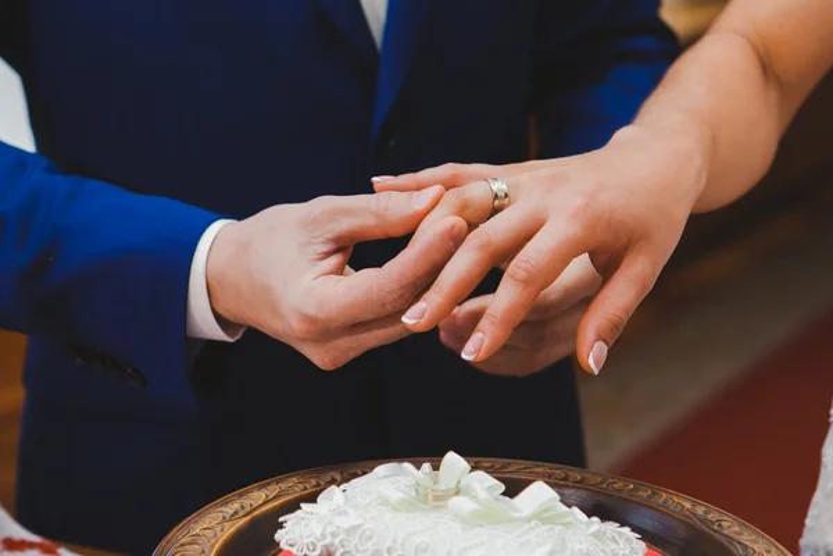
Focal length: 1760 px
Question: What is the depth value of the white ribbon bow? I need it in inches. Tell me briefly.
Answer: Around 34.2 in.

